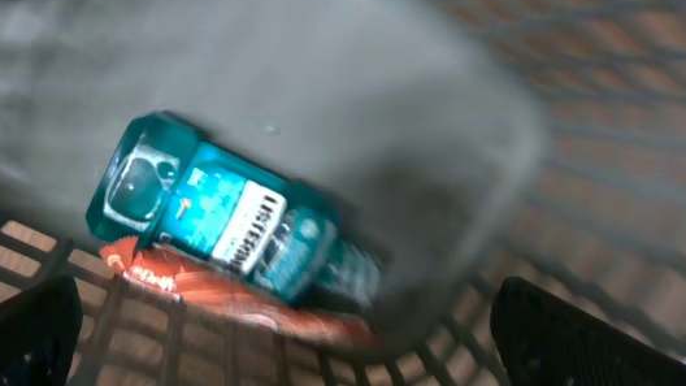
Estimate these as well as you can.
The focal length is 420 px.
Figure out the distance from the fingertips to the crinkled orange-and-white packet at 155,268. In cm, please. 14.7 centimeters.
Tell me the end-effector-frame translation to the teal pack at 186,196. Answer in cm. Left by 5.3 centimeters, down by 5.2 centimeters, forward by 12.8 centimeters.
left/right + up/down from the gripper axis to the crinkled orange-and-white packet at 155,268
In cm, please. Left by 6.7 centimeters, down by 8.1 centimeters.
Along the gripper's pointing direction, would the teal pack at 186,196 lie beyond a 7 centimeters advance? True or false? True.
